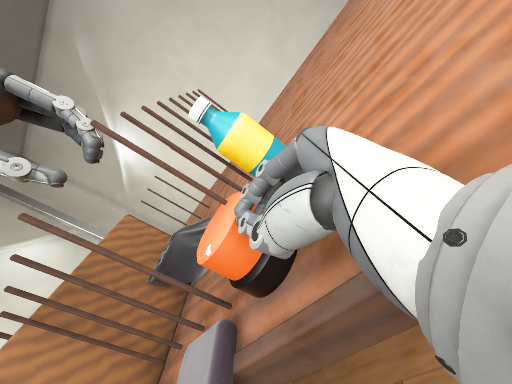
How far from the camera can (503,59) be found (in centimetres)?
14.4

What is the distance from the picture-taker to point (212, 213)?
2.429ft

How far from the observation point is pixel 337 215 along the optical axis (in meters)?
0.074

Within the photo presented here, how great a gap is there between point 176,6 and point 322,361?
7.460ft

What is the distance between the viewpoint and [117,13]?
5.432 feet

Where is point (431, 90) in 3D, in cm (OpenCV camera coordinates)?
(15.7, -9.1, 18.4)

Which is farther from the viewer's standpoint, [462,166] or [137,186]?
[137,186]

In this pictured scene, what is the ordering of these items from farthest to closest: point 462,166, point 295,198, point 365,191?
1. point 462,166
2. point 295,198
3. point 365,191

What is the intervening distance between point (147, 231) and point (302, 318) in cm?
45.4

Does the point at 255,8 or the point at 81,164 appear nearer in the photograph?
the point at 255,8

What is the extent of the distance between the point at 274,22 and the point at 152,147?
5.386 ft

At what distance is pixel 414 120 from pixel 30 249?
2.671 metres

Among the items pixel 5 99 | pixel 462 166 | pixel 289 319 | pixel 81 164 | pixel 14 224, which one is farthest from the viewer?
pixel 81 164

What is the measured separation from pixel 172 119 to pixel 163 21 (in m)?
0.771

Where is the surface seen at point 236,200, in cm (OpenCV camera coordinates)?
(-2.1, 0.9, 22.0)

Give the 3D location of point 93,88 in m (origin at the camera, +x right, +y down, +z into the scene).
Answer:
(-1.526, -0.972, 1.935)

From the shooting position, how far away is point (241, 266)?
20.6 cm

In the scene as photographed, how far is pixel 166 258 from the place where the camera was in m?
0.468

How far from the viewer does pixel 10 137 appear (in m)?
2.024

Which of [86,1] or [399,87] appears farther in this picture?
[86,1]

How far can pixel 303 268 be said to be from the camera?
0.645 ft

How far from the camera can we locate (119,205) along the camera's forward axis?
102.59 inches

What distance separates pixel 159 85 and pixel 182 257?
77.43 inches
